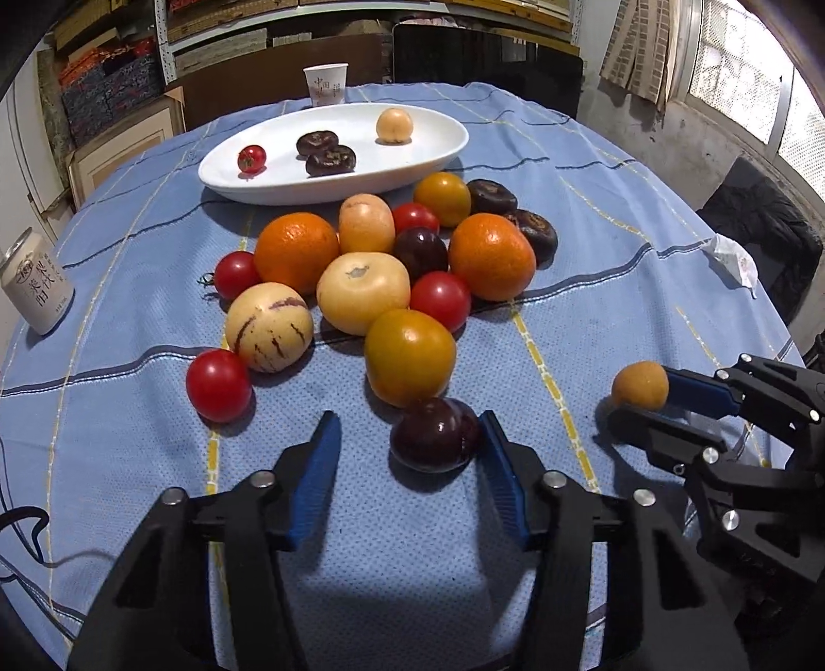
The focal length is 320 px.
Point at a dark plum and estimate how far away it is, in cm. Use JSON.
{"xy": [433, 436], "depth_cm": 9.9}
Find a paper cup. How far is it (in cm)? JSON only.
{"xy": [326, 83], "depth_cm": 36.4}
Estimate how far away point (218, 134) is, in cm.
37.6
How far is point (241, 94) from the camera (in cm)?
82.9
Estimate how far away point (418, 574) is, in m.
0.09
